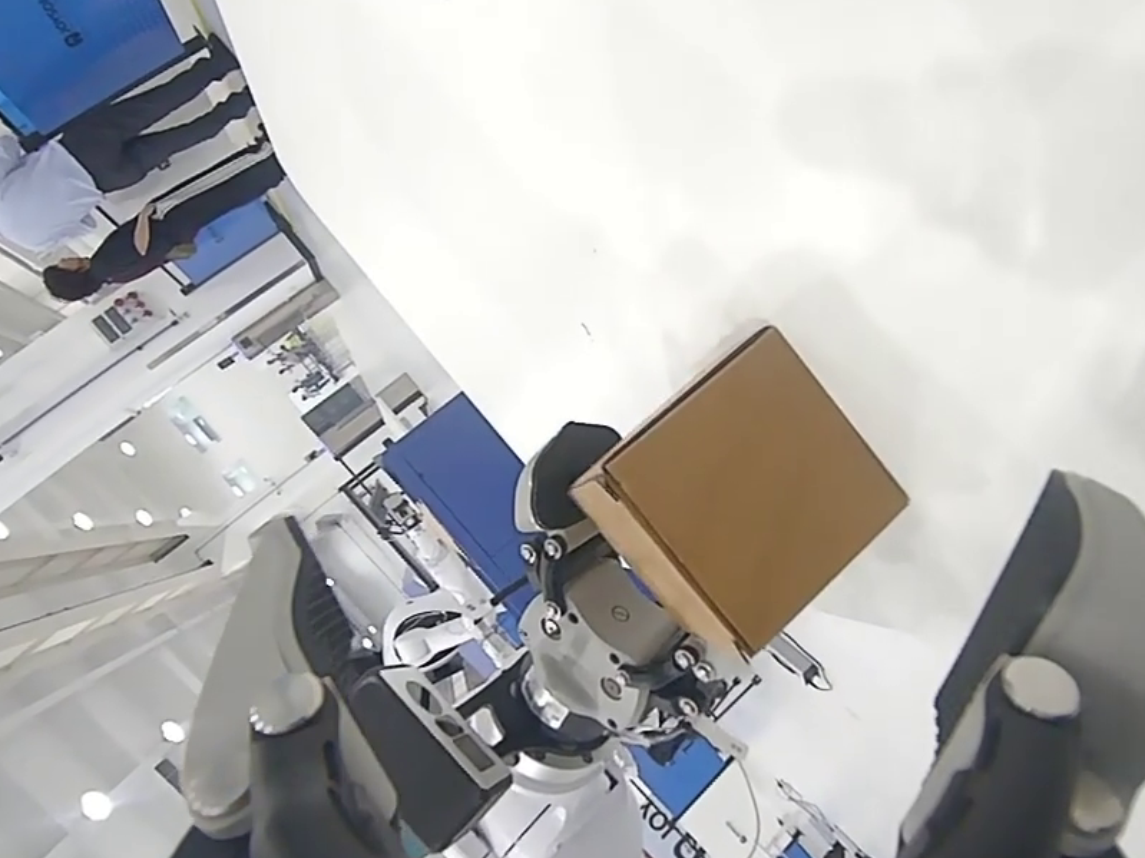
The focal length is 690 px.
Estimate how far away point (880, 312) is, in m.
0.195
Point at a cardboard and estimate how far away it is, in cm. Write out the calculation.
Position in the image: (750, 492)
Edges: (667, 404), (820, 591)
Apparent span = sqrt((820 - 667)^2 + (591 - 404)^2) = 242 px
True span: about 8.4 cm
Distance from the camera = focal length * true span / apparent span = 690 * 8.4 / 242 = 24.0 cm
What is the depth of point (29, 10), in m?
3.069
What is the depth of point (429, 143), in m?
0.373
